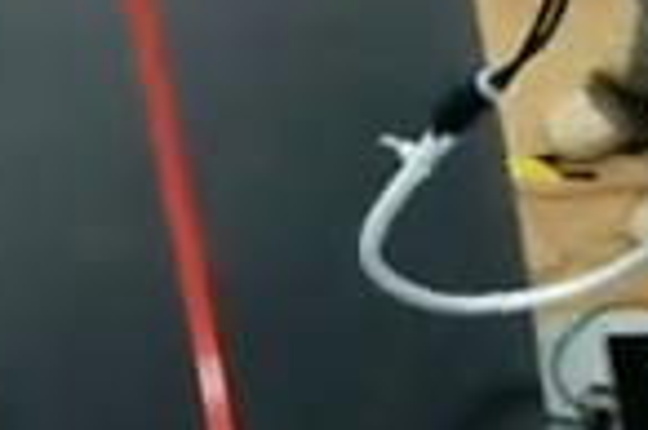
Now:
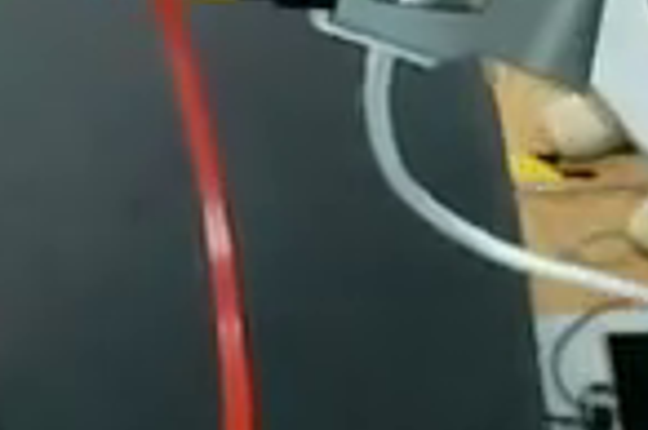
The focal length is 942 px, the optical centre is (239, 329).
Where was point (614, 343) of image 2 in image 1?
[614, 344]
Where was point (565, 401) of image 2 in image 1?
[566, 402]
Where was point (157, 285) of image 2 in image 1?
[152, 286]
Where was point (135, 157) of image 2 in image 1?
[134, 158]
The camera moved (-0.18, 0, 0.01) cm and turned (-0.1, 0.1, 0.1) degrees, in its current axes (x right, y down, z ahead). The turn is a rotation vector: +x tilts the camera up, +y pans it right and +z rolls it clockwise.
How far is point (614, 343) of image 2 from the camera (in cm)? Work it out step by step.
In image 1: (614, 344)
Lens distortion: too large to triangulate
Estimated depth ≈ 130.4 cm
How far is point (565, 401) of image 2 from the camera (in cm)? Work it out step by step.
In image 1: (566, 402)
Lens distortion: too large to triangulate
Estimated depth ≈ 129.4 cm
